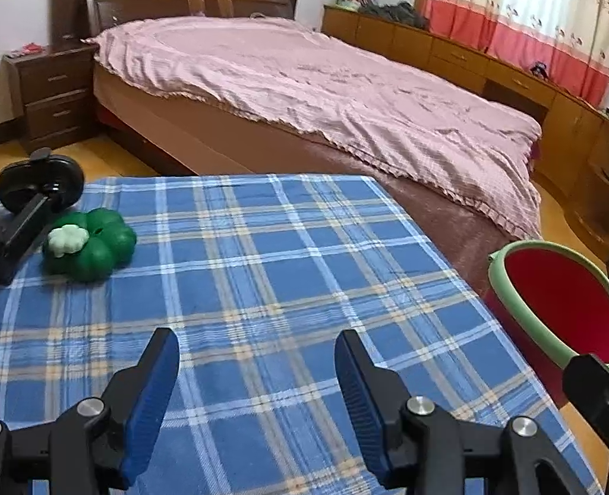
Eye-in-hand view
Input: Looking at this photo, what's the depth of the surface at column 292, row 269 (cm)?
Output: 36.5 centimeters or so.
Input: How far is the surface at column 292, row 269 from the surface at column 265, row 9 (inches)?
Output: They're about 110.2 inches apart.
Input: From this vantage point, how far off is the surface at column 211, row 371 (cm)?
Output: The camera is 25.7 centimeters from the surface at column 211, row 371.
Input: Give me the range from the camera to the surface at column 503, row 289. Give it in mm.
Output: Roughly 383 millimeters.
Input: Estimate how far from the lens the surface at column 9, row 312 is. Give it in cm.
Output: It's roughly 23.8 centimeters from the lens.
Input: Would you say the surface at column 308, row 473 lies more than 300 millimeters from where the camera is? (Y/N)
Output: N.
